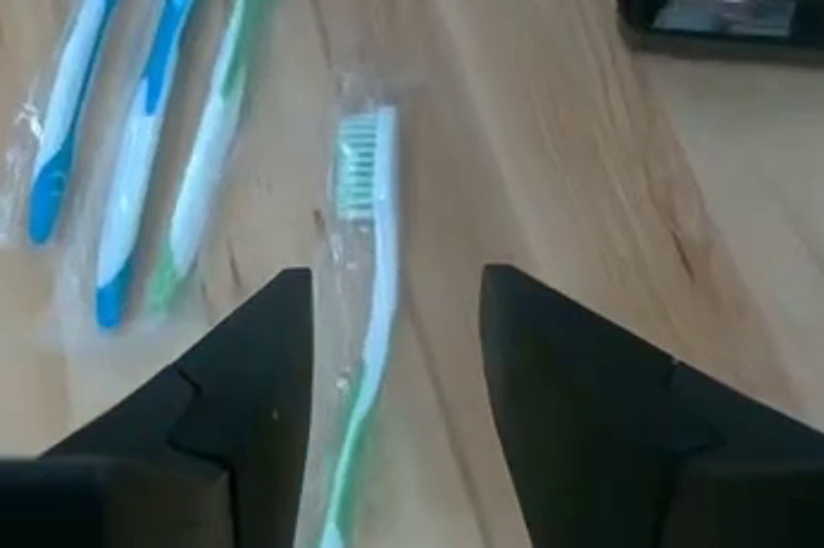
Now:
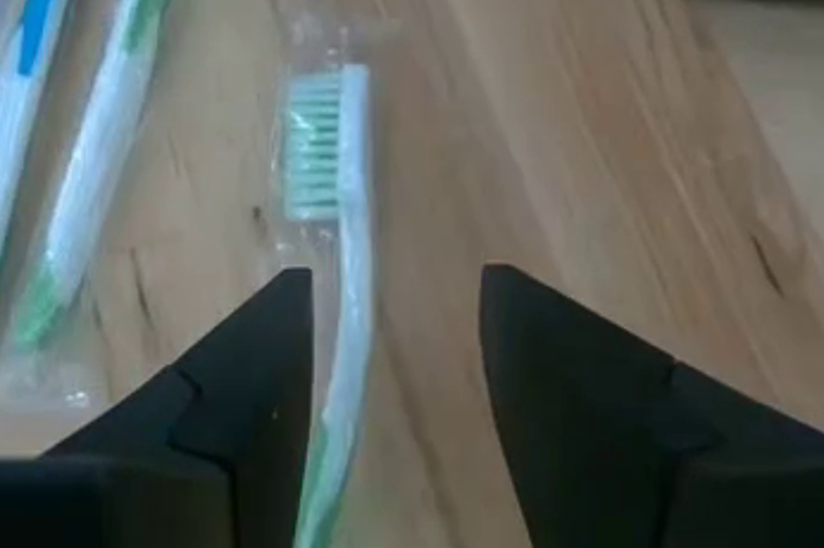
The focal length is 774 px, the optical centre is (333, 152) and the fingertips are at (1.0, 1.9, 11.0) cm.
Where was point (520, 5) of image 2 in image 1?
[510, 62]
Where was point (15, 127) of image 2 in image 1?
[144, 152]
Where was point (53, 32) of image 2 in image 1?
[169, 83]
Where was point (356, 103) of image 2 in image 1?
[387, 135]
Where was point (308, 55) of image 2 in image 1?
[353, 100]
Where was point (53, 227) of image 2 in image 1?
[173, 224]
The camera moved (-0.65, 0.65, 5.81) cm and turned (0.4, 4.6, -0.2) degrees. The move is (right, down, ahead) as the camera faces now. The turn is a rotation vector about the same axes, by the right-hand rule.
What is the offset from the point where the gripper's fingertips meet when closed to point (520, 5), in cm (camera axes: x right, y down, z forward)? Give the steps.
In image 1: (510, 62)
Lens distortion: small
With the camera's turn undone = (510, 62) rotated by (-0.4, -4.6, 0.2) degrees = (446, 69)
Shift in x = 446 - 520 = -74 px
Pixels from centre = 446 - 333 = 113 px
Depth = (focal length * move right - pixels from centre * move ahead) / shift = (774 * (-0.65) - 113 * 5.81) / (-74) = (-503.1 - 656.53) / (-74) = -1159.63 / (-74) = 15.7 cm
Right of the camera = (x - centre x) * depth / focal length = (520 - 333) * 15.7 / 774 = 3.8 cm
Down from the camera = (y - centre y) * depth / focal length = (5 - 152) * 15.7 / 774 = -3.0 cm
From the fingertips = (right, down, depth) - fingertips = (3.8, -3.0, 15.7) - (1.0, 1.9, 11.0) = (2.8, -4.9, 4.7) cm
Is that point where the fingertips would close? no
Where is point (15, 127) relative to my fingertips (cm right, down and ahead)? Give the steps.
In image 1: (144, 152)
Lens distortion: small
With the camera's turn undone = (144, 152) rotated by (-0.4, -4.6, 0.2) degrees = (77, 157)
Shift in x = 77 - 15 = 62 px
Pixels from centre = 77 - 333 = -256 px
Depth = (focal length * move right - pixels from centre * move ahead) / shift = (774 * (-0.65) - (-256) * 5.81) / 62 = (-503.1 - (-1487.36)) / 62 = 984.26 / 62 = 15.9 cm
Right of the camera = (x - centre x) * depth / focal length = (15 - 333) * 15.9 / 774 = -6.5 cm
Down from the camera = (y - centre y) * depth / focal length = (127 - 152) * 15.9 / 774 = -0.5 cm
From the fingertips = (right, down, depth) - fingertips = (-6.5, -0.5, 15.9) - (1.0, 1.9, 11.0) = (-7.5, -2.4, 4.9) cm
Is that point where the fingertips would close? no
